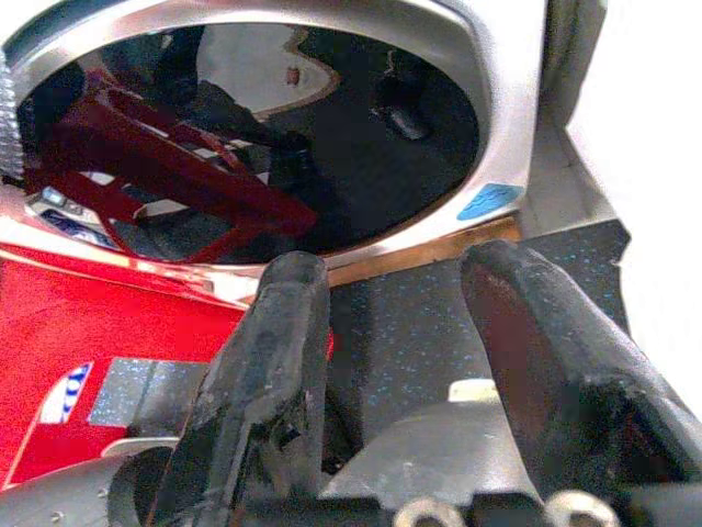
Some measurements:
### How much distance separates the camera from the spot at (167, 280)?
26.2 inches

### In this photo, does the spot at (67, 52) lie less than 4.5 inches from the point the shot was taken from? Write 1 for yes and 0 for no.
0

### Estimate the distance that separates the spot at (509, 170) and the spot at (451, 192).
2.9 inches

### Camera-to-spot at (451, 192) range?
21.0 inches

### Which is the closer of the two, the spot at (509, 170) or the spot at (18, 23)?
The spot at (18, 23)

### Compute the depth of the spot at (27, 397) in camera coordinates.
12.9 inches

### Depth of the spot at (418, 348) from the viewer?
25.9 inches

